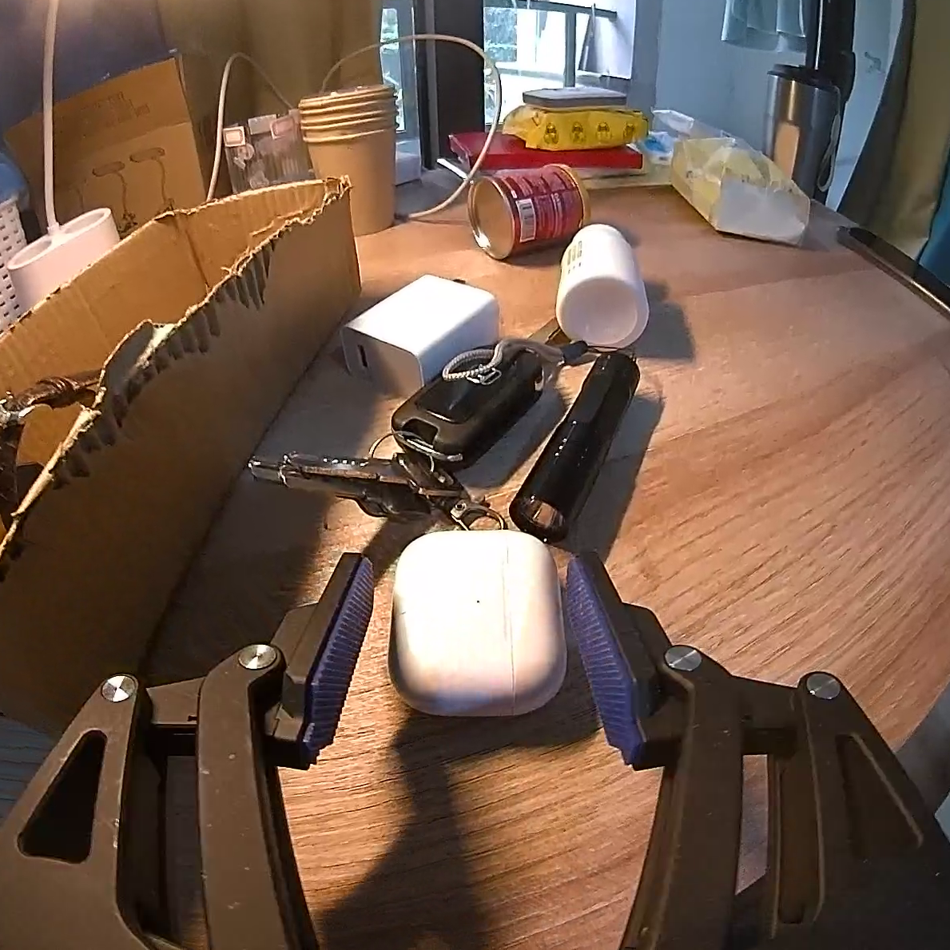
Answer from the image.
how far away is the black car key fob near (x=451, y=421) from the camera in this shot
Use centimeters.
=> The depth is 17.0 centimeters.
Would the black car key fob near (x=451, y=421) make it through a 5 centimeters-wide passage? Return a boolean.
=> True
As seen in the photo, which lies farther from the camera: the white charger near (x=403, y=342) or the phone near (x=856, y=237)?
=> The phone, it's more distant.
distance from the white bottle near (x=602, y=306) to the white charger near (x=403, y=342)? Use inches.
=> Around 3.6 inches.
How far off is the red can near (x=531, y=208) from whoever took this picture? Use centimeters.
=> Maybe 27.3 centimeters.
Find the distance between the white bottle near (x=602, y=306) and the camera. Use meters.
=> Roughly 0.209 meters.
